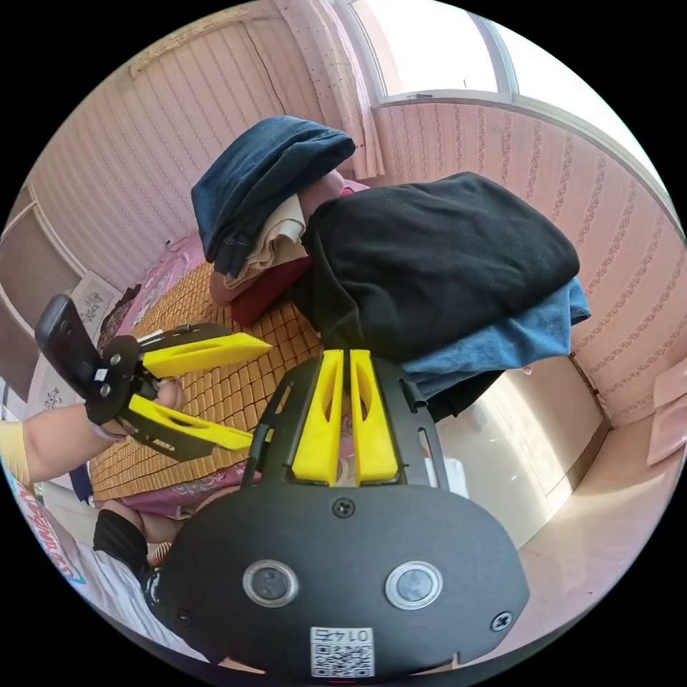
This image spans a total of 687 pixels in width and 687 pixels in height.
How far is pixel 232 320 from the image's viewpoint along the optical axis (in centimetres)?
34.7

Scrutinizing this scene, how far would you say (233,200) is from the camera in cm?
20.6

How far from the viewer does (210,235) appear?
24.4cm
